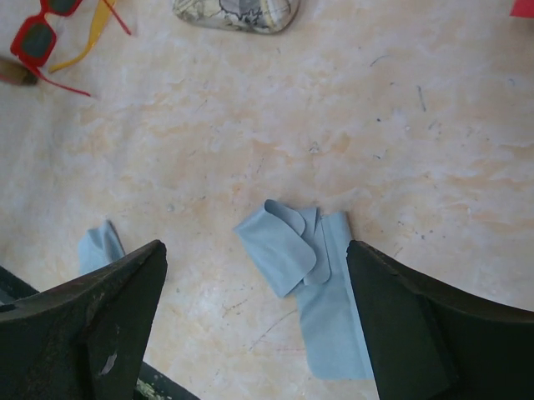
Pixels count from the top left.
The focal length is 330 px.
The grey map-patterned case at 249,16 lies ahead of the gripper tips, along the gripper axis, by 274 mm.
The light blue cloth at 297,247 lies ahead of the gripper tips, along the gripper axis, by 74 mm.
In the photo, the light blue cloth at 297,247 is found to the right of the gripper.
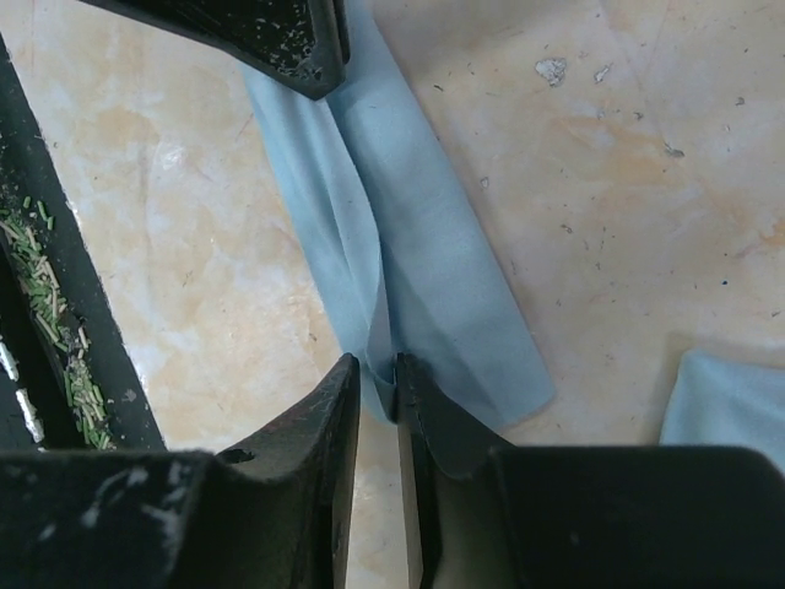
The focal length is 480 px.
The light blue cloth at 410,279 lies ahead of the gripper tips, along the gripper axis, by 19 mm.
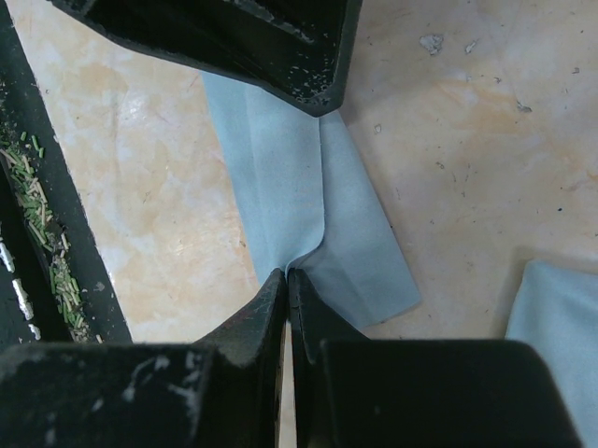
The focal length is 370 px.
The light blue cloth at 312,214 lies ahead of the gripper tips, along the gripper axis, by 18 mm.
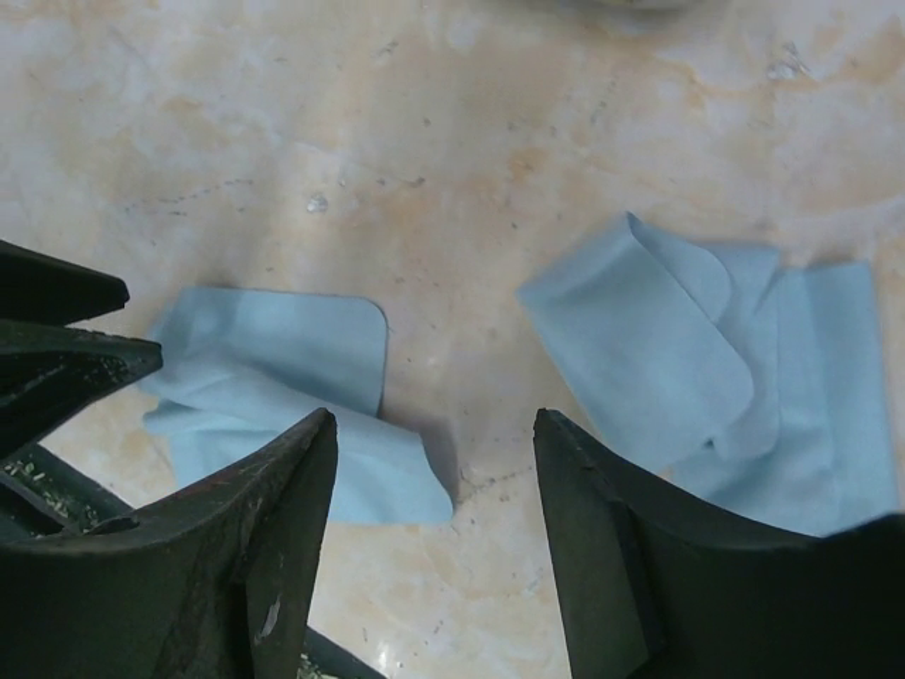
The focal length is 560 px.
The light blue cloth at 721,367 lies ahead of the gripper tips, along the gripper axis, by 24 mm.
